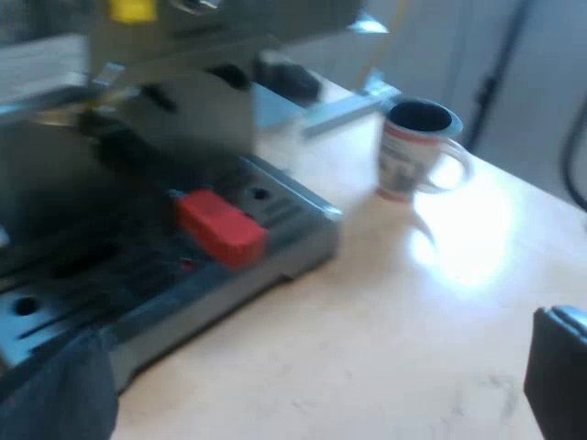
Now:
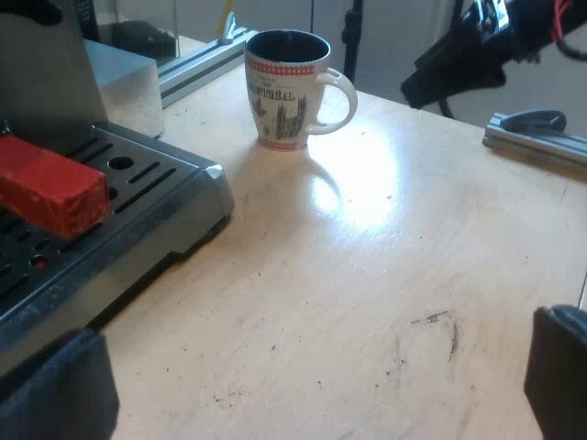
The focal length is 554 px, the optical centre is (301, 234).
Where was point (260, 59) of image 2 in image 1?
[393, 124]
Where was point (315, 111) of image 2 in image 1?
[429, 174]
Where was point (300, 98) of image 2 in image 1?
[418, 162]
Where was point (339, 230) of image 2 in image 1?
[428, 283]
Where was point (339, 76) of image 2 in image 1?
[457, 147]
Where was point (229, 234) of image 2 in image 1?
[332, 267]
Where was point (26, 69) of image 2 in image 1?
[204, 110]
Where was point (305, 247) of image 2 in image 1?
[395, 293]
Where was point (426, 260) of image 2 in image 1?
[502, 329]
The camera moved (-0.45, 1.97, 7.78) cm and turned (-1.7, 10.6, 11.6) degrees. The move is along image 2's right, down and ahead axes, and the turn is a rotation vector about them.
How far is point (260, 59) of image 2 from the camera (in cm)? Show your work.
Same point in image 1: (393, 124)
Lens distortion: small
Corrected for the turn = (393, 124) rotated by (1.7, -10.6, -11.6) degrees = (265, 102)
Parallax in y = 102 - 59 = 43 px
Pixels from centre = 102 - 234 = -132 px
Depth = (focal length · move down - pixels from centre · move ahead) / parallax = (554 · 1.97 - (-132) · 7.78) / 43 = (1091.38 - (-1026.96)) / 43 = 2118.34 / 43 = 49.3 cm
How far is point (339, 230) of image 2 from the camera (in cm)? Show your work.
Same point in image 1: (428, 283)
Lens distortion: small
Corrected for the turn = (428, 283) rotated by (1.7, -10.6, -11.6) degrees = (329, 250)
Parallax in y = 250 - 230 = 20 px
Pixels from centre = 250 - 234 = 16 px
Depth = (focal length · move down - pixels from centre · move ahead) / parallax = (554 · 1.97 - 16 · 7.78) / 20 = (1091.38 - 124.48) / 20 = 966.9 / 20 = 48.3 cm
